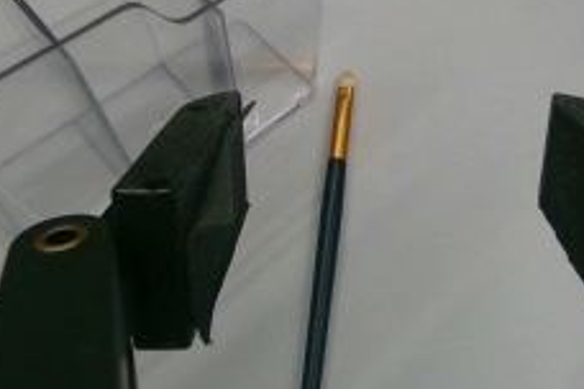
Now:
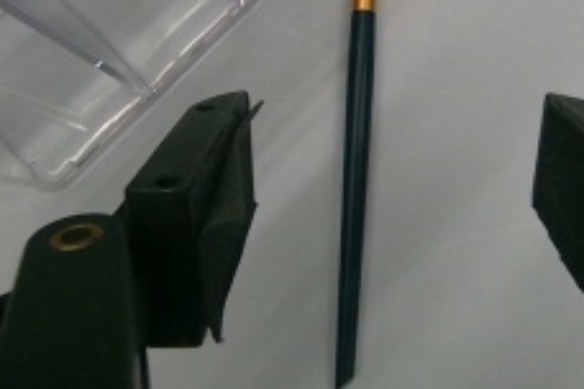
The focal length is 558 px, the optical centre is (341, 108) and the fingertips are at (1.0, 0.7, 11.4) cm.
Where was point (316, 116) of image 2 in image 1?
[293, 240]
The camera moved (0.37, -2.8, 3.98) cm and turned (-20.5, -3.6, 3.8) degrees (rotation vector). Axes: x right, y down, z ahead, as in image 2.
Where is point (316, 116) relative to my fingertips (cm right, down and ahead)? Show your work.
Same point in image 1: (293, 240)
Lens distortion: small
With the camera's turn undone = (293, 240) rotated by (20.5, 3.6, -3.8) degrees = (331, 39)
Shift in y = 39 − 116 = -77 px
Pixels from centre = 39 − 108 = -69 px
Depth = (focal length × move down − pixels from centre × move ahead) ÷ shift = (558 × (-2.8) − (-69) × 3.98) ÷ (-77) = (-1562.4 − (-274.62)) ÷ (-77) = -1287.78 ÷ (-77) = 16.7 cm
Right of the camera = (x − centre x) × depth ÷ focal length = (316 − 341) × 16.7 ÷ 558 = -0.7 cm
Down from the camera = (y − centre y) × depth ÷ focal length = (116 − 108) × 16.7 ÷ 558 = 0.2 cm
Offset = (right, down, depth) − fingertips = (-0.7, 0.2, 16.7) − (1.0, 0.7, 11.4) = (-1.7, -0.5, 5.3) cm
Between the fingers? no
